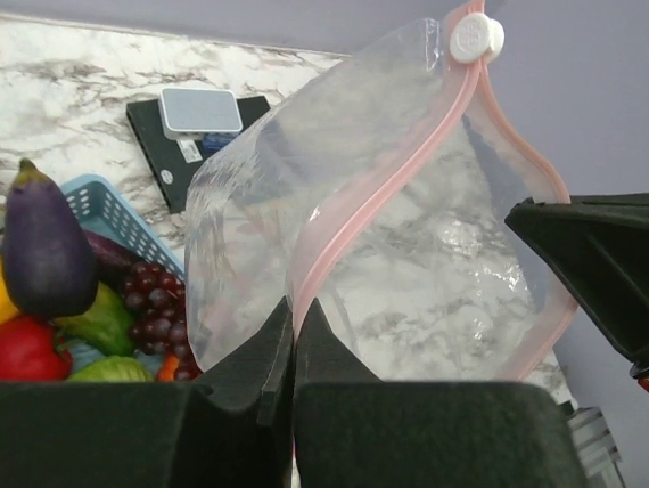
> How much distance separates the camera from the spot at (56, 241)? Report lengths in centimetres. Tell me briefly.
The camera sees the spot at (56, 241) at a depth of 39.3 cm.
> Estimate how far from the lens the spot at (105, 227) is. Report lengths in centimetres. Tell me briefly.
Seen from the camera, the spot at (105, 227) lies at a depth of 53.9 cm.
> Estimate the true distance between the spot at (105, 227) and the spot at (342, 47). Report lengths in centimetres. Tell me briefly.
distance from the spot at (105, 227) to the spot at (342, 47) is roughly 55.1 cm
> Camera distance of the spot at (581, 40)? Report lengths in centimetres. Tell me briefly.
The distance between the lens and the spot at (581, 40) is 74.0 cm.
> For this image, determine the depth of the spot at (52, 3). Report lengths in centimetres. Tell me briefly.
From where the picture was taken, the spot at (52, 3) is about 60.2 cm away.
> depth from camera for the spot at (394, 22)
Report lengths in centimetres. Tell me briefly.
The spot at (394, 22) appears at a camera distance of 82.0 cm.
> Tell me if the spot at (342, 47) is nearer to the camera than 60 cm.
no
